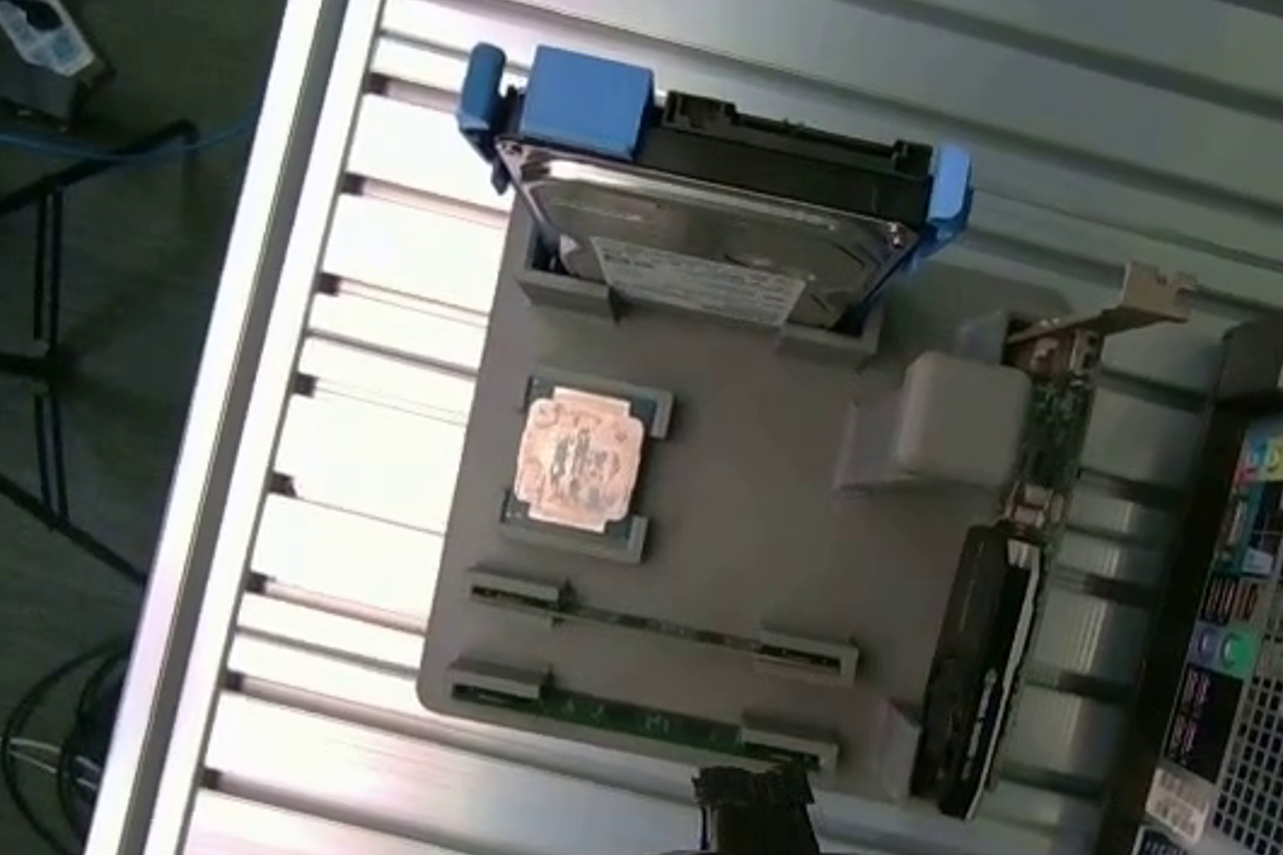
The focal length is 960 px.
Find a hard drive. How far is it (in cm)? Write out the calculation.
Position in the image: (697, 206)
Edges: (473, 144), (923, 257)
Size in pixels = √((923 - 473)² + (257 - 144)²) = 464 px
Actual size ≈ 11.1 cm
Depth = focal length · actual size / size in pixels = 960 · 11.1 / 464 = 23.0 cm
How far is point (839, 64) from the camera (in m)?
0.368
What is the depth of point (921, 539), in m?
0.359
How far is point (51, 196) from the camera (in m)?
1.077
